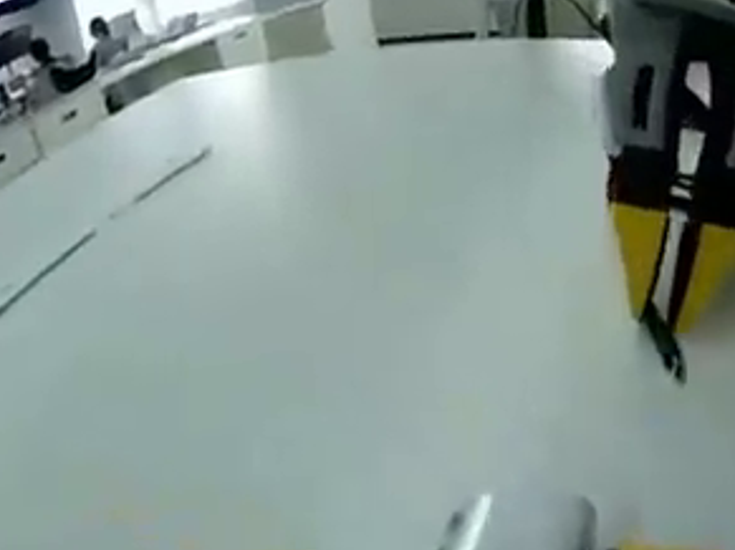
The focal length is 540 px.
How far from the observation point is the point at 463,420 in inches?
7.38

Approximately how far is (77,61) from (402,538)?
3.529 m

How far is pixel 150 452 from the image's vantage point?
0.690ft

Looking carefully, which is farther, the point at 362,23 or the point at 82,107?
the point at 362,23

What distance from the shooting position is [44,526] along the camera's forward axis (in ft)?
0.610

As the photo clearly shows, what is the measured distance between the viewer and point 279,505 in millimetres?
175

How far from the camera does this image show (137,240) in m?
0.401

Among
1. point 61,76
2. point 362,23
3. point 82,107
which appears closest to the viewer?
point 82,107

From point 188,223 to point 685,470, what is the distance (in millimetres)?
373

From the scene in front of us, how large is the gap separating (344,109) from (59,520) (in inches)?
19.07

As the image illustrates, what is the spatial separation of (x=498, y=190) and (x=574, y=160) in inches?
2.65

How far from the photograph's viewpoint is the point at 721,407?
0.158m

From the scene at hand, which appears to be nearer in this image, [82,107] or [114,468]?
[114,468]

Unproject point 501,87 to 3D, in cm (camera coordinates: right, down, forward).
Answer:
(13.5, -20.1, 52.6)

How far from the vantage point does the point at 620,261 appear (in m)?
0.241

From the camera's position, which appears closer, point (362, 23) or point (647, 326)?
point (647, 326)

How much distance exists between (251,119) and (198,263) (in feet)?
1.102

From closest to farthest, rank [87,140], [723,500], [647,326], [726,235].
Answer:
1. [723,500]
2. [726,235]
3. [647,326]
4. [87,140]

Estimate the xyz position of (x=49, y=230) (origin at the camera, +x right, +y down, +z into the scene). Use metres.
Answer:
(-0.347, -0.052, 0.501)

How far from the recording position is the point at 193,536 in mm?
171

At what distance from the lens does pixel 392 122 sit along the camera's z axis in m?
0.488

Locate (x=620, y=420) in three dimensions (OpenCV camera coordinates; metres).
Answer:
(0.088, 0.051, 0.168)

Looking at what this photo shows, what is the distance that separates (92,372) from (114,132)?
2.336 ft
